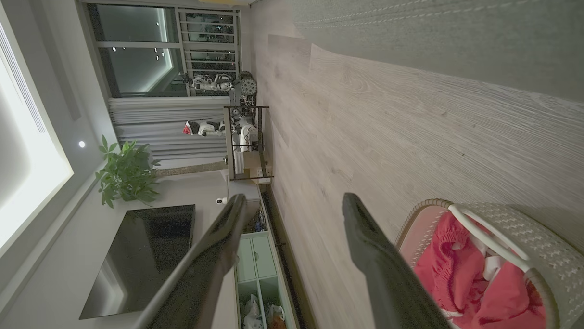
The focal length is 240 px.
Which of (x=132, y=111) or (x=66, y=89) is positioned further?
(x=132, y=111)

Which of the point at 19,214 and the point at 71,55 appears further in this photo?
the point at 71,55

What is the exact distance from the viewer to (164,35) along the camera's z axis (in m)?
3.48

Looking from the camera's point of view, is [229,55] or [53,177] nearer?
[53,177]

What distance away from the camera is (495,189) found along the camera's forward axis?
16.92 inches

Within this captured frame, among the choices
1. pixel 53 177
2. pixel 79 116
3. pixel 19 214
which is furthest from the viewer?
pixel 79 116

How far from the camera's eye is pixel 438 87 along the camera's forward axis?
526 millimetres

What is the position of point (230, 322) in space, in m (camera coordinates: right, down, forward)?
(-0.462, 1.187, 1.806)

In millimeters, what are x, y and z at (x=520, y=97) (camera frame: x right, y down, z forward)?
(367, -107, 375)

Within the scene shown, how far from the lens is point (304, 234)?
170.2 cm

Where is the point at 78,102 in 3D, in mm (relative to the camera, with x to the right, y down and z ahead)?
(-2969, -858, 3276)

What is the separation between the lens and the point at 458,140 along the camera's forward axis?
49.2 cm

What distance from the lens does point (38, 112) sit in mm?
2543

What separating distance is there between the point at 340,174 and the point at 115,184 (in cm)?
323.8

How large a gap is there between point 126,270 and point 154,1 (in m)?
3.20

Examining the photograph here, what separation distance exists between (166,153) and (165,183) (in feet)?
2.55

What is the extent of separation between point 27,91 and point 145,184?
1560 mm

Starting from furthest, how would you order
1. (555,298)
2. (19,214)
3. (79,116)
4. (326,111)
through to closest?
(79,116)
(19,214)
(326,111)
(555,298)

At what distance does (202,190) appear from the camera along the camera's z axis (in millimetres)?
3159

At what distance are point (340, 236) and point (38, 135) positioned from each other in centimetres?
350.7

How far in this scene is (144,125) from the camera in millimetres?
3677

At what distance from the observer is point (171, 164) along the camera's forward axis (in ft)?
12.14

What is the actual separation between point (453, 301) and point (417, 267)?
8.0 cm
